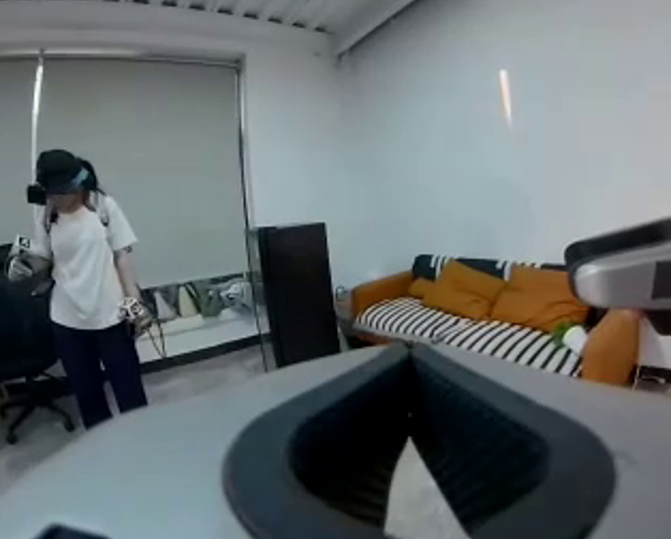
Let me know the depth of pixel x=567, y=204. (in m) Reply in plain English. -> Seen from the camera, pixel x=567, y=204 lies at a depth of 1.548 meters.
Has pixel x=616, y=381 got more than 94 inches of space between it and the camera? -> No.
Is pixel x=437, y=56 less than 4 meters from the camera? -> Yes.
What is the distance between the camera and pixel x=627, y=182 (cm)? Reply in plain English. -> The camera is separated from pixel x=627, y=182 by 121.7 centimeters.
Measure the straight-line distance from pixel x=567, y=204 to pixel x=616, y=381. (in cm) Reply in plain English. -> Pixel x=616, y=381 lies at a distance from pixel x=567, y=204 of about 101.0 centimeters.
